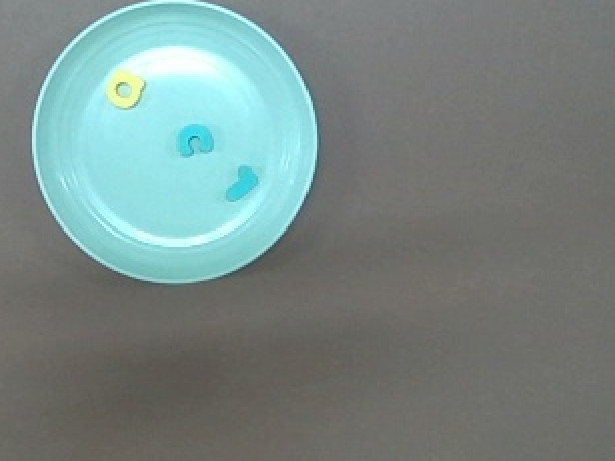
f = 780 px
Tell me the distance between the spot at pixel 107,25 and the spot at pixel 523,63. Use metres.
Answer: 0.296 meters
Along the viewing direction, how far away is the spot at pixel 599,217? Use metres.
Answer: 0.604 meters
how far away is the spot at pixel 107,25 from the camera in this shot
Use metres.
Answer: 0.512 meters
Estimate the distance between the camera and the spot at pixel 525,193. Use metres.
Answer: 0.594 meters
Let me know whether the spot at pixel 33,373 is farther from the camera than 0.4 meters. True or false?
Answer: True
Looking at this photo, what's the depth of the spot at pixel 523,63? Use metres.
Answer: 0.576 meters
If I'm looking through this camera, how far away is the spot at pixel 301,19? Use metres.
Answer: 0.549 meters
